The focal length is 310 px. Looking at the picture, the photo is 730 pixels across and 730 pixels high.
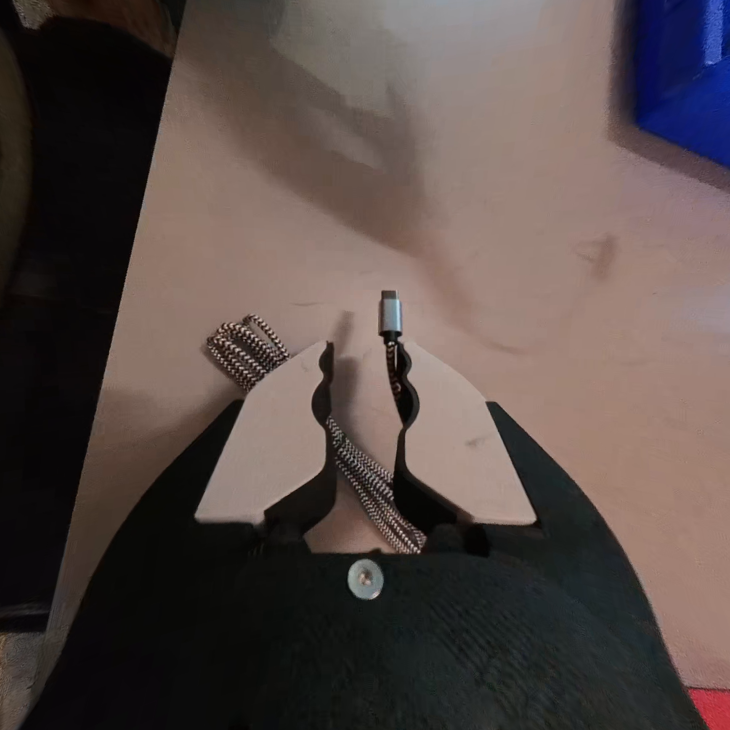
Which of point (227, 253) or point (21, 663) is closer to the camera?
point (227, 253)

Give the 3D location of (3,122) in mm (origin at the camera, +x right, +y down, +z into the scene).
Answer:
(-178, -119, 151)

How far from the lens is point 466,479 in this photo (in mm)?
71

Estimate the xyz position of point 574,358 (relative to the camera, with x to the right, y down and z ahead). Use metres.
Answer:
(0.154, -0.005, 0.225)

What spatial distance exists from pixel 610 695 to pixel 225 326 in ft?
0.550

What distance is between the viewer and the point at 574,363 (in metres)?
0.225

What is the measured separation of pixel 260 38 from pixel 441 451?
229mm

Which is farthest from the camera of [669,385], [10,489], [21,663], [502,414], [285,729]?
[21,663]

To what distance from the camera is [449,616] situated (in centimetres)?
4.6

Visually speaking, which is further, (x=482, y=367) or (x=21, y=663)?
(x=21, y=663)

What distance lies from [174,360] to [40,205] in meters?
0.118

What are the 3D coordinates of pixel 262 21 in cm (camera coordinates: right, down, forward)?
(-5.5, -18.5, 16.6)

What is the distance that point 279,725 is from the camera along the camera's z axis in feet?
0.121

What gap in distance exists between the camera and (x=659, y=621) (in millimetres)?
244

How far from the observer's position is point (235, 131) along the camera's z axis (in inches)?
6.33

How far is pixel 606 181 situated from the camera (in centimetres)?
23.7

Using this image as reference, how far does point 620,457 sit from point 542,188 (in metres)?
0.209

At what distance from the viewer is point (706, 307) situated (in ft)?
0.881

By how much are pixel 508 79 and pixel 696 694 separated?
48.5 centimetres

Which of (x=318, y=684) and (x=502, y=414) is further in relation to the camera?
(x=502, y=414)

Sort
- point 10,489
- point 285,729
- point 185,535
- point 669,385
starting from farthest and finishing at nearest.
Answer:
point 669,385
point 10,489
point 185,535
point 285,729

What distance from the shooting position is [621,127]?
243mm

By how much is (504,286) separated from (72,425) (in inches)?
10.63
